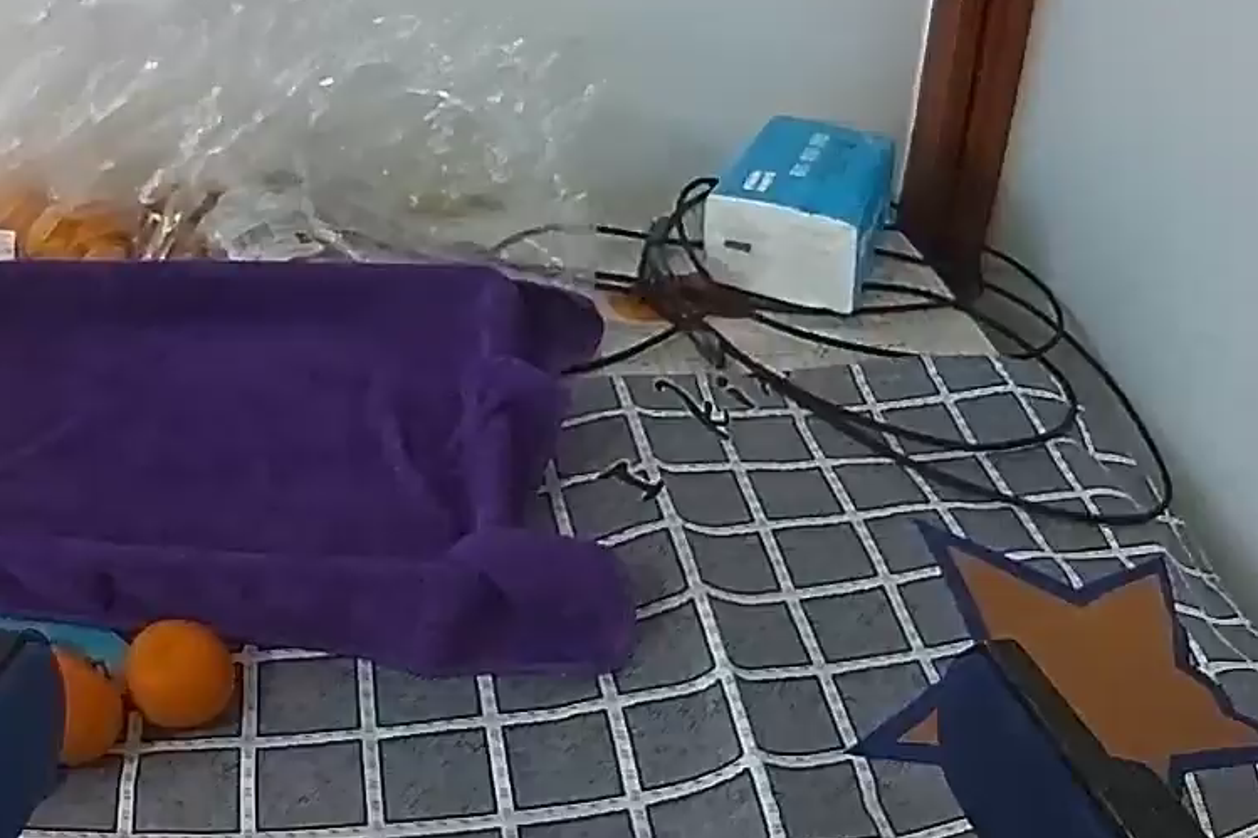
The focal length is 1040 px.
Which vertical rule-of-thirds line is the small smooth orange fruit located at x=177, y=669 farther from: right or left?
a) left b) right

b)

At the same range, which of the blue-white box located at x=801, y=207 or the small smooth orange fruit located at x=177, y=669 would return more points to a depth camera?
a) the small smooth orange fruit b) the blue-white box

b)

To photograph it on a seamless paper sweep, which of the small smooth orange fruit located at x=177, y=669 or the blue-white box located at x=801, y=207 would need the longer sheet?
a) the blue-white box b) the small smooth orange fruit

a)

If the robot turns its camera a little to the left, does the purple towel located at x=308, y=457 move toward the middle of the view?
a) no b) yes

b)

